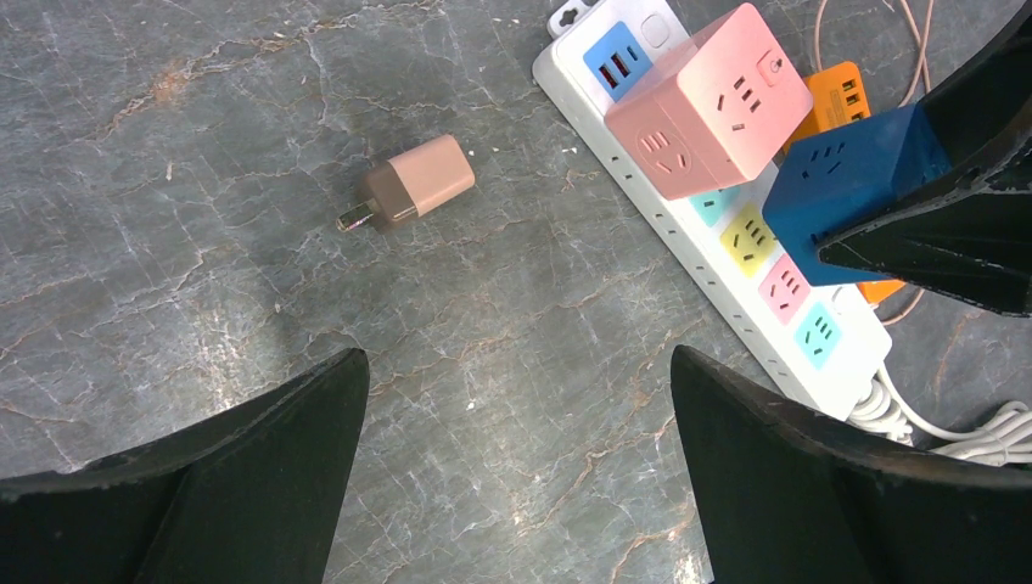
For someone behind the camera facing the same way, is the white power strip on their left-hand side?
No

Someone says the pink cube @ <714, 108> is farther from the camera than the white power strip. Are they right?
No

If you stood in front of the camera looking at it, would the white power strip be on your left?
Yes

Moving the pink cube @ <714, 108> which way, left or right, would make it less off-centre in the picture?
Left

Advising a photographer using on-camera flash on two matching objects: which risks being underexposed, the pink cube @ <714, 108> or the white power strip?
The white power strip

